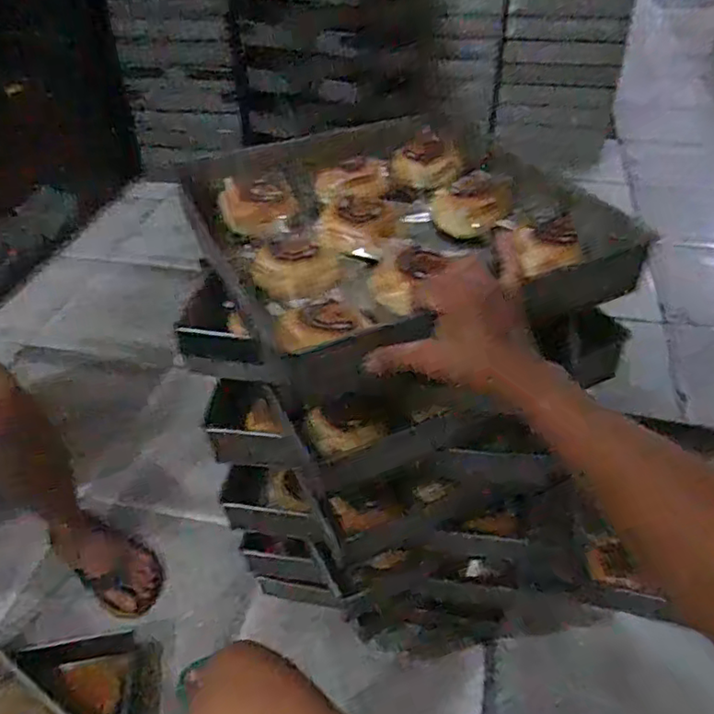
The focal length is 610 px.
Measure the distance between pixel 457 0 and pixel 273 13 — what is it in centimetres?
68.4

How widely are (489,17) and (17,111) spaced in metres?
1.66

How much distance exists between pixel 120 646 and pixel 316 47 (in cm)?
203.8

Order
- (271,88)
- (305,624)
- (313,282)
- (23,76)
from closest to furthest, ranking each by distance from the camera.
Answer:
(313,282), (305,624), (23,76), (271,88)

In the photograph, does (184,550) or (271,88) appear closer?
(184,550)

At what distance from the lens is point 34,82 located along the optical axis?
1.80 meters

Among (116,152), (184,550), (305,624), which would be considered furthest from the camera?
(116,152)

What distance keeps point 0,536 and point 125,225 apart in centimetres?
119.5

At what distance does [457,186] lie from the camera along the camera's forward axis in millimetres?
780

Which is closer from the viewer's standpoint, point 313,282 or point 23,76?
point 313,282

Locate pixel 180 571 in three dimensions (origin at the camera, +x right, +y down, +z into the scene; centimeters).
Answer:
(-31.7, 38.6, 109.6)

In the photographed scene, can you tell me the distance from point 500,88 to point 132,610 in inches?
88.55

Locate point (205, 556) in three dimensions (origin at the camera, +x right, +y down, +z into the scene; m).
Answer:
(-0.277, 0.365, 1.116)

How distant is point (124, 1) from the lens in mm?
2026

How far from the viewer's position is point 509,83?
2.40 m

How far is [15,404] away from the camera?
3.734 feet

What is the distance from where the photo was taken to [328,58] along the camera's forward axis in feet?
7.37

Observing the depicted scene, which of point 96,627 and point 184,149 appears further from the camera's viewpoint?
point 184,149

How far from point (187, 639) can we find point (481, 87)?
2.19 metres

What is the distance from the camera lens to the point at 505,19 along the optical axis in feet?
7.43

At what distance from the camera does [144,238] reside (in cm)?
202.8

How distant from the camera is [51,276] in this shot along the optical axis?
1881mm

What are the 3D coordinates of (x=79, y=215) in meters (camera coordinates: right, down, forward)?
(-0.901, -0.458, 1.979)
